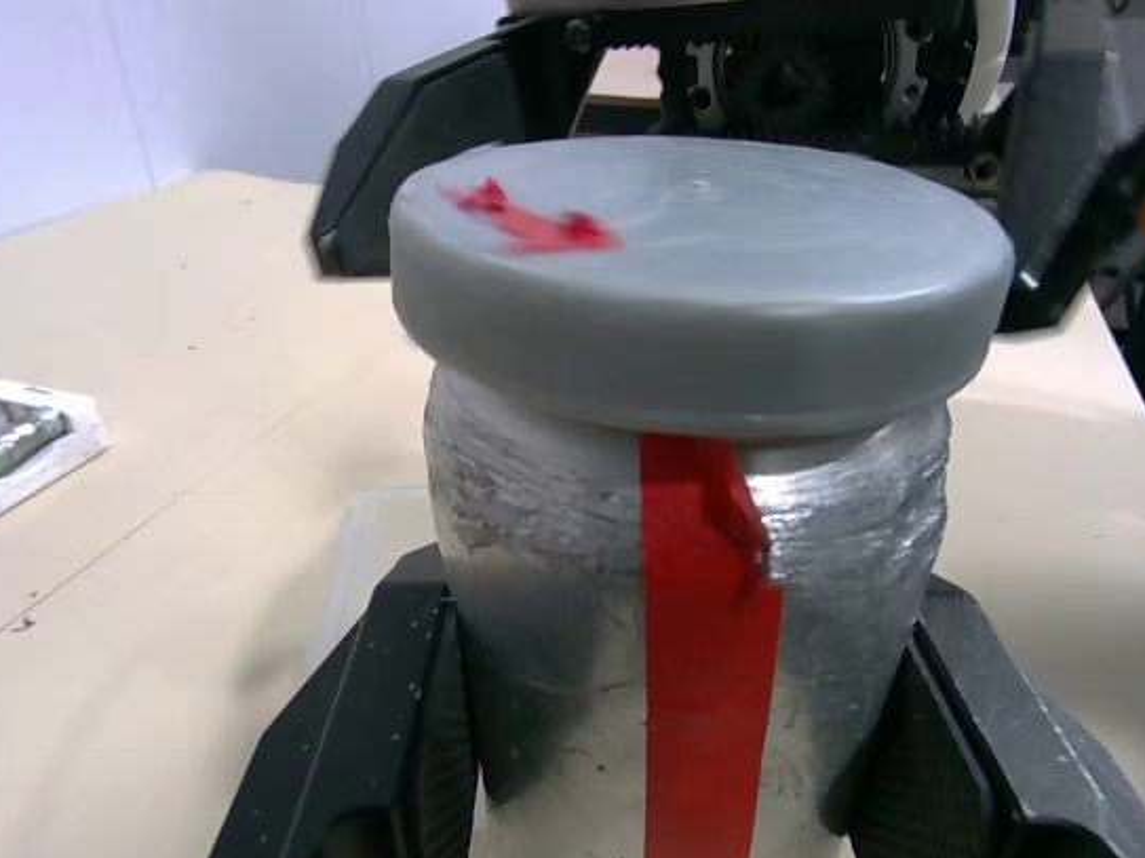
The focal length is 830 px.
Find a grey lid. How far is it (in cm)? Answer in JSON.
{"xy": [852, 304], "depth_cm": 5.3}
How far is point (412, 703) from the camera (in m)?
0.065
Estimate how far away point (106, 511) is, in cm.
33.6
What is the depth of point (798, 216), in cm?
6.6
